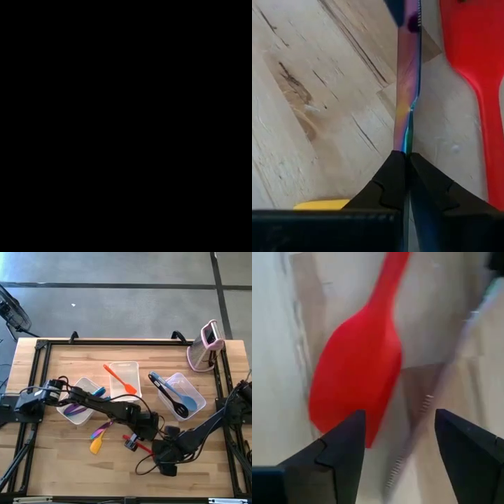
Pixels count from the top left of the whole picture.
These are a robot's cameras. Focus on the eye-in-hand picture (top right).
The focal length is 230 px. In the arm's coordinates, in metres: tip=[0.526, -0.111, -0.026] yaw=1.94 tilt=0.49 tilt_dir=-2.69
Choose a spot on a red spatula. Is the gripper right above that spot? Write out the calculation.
Red spatula: at (482, 49)
Going straight down, the gripper lands at: (404, 167)
Offset right in the picture ≈ 0.042 m
Offset up in the picture ≈ 0.062 m
Picture right, in the arm's axes = (cos(yaw), sin(yaw)) = (cos(1.94), sin(1.94)) = (-0.361, 0.933)
Picture up, in the arm's axes = (-sin(yaw), cos(yaw)) = (-0.933, -0.361)
Move = offset right × picture right + offset up × picture up = 0.042 × (-0.361, 0.933) + 0.062 × (-0.933, -0.361) = (-0.073, 0.017) m
Goal = tip + move = (0.526, -0.111) + (-0.073, 0.017) = (0.453, -0.094) m
Length of the move = √((-0.073)² + 0.017²) = 0.075 m
Lined up (within 0.02 m)? 0.075 ≥ 0.02, so no
